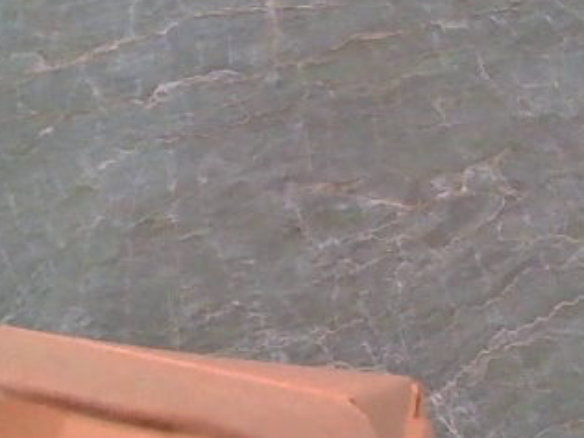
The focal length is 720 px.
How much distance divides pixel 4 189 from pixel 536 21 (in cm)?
22.9

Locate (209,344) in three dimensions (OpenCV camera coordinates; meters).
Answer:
(-0.028, 0.043, 0.246)

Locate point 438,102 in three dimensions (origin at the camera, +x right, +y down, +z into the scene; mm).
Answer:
(57, -45, 281)

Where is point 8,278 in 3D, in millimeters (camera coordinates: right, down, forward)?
(-108, 23, 283)

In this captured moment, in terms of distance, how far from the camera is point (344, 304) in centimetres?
24.2

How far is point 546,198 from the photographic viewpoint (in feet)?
0.81

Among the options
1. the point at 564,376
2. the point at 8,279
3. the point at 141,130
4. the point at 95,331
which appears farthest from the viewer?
the point at 141,130

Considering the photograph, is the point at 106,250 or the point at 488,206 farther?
the point at 106,250

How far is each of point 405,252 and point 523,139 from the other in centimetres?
6.3

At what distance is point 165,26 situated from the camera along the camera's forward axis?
34.5 cm

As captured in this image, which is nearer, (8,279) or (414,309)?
(414,309)

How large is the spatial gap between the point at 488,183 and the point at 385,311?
6.1cm

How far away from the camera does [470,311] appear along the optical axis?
0.753 ft

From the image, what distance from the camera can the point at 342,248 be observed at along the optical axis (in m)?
0.25

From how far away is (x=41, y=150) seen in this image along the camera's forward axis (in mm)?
318

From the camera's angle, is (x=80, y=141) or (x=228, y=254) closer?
(x=228, y=254)

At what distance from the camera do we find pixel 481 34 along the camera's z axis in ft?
0.97

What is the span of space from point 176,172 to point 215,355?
8.3 centimetres

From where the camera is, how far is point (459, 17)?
0.999 ft

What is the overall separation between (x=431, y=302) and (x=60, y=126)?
0.18 m

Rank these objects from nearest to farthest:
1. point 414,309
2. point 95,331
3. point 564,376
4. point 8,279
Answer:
1. point 564,376
2. point 414,309
3. point 95,331
4. point 8,279

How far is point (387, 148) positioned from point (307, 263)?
5.6cm

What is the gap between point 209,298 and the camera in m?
0.26
